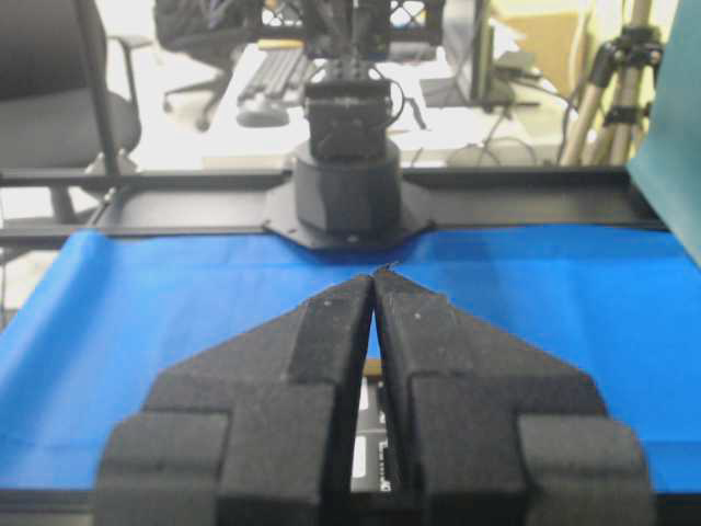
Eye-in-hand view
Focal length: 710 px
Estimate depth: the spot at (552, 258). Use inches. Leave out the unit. 25.1
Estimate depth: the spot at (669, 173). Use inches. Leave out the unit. 26.0
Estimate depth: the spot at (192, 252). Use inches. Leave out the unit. 26.7
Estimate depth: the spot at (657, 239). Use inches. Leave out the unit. 26.3
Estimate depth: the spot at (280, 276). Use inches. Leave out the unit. 25.1
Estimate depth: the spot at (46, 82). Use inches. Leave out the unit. 66.1
